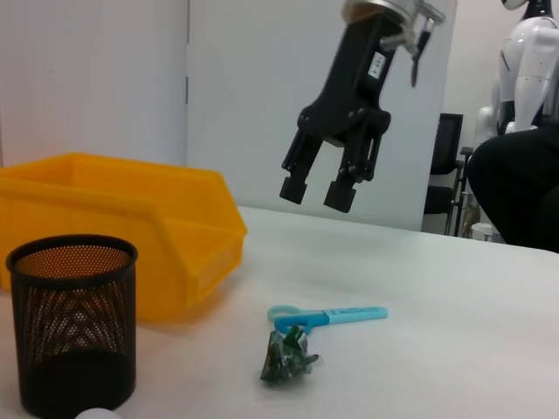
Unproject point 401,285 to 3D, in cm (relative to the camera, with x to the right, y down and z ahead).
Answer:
(14.6, 8.4, 61.0)

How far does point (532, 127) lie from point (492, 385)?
1.568 m

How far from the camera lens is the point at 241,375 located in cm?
41.6

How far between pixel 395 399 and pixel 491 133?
1997 mm

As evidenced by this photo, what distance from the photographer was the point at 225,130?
2.889ft

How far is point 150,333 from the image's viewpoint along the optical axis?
1.542 ft

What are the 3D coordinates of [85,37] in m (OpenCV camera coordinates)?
(-0.214, -0.199, 0.611)

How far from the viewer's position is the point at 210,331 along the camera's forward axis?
480mm

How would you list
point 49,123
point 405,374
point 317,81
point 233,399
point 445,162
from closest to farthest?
point 233,399 < point 405,374 < point 49,123 < point 317,81 < point 445,162

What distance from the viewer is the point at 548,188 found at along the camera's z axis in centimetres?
107.9

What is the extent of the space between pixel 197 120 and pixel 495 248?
50.3cm

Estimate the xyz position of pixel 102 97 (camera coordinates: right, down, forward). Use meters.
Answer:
(-0.211, -0.141, 0.661)

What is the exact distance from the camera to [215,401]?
38.3 centimetres

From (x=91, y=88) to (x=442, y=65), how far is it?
475 mm

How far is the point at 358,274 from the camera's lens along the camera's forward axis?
0.631 m

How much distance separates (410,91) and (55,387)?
0.623 metres

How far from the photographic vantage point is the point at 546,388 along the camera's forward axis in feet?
1.406

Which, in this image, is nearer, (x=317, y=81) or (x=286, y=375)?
(x=286, y=375)

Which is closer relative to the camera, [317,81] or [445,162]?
[317,81]

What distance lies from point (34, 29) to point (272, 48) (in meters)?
0.381

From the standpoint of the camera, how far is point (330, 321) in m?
0.503

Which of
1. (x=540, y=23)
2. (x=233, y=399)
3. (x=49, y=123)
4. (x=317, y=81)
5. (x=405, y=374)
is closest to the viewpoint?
(x=233, y=399)

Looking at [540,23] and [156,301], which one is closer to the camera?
[156,301]
